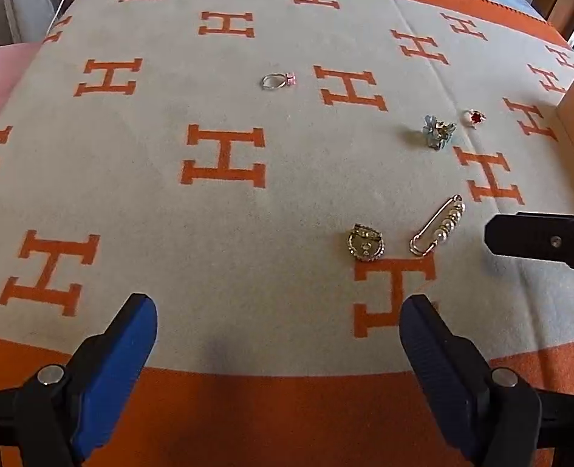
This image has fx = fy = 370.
[request] What's the camera's distance to the blue flower brooch at (438, 132)? I need it in inches. Reply in plain English.
[reply] The blue flower brooch at (438, 132) sits about 8.8 in away.
[request] What's the camera's distance to the orange-and-cream blanket at (215, 106)? I need it in inches. Reply in plain English.
[reply] The orange-and-cream blanket at (215, 106) sits about 8.8 in away.
[request] What's the camera's distance to the pearl safety pin at (437, 225)? I need it in inches. Reply in plain English.
[reply] The pearl safety pin at (437, 225) sits about 7.9 in away.
[request] What's the camera's distance to the surface at (365, 450)? I need it in inches. Reply in plain English.
[reply] The surface at (365, 450) sits about 5.5 in away.
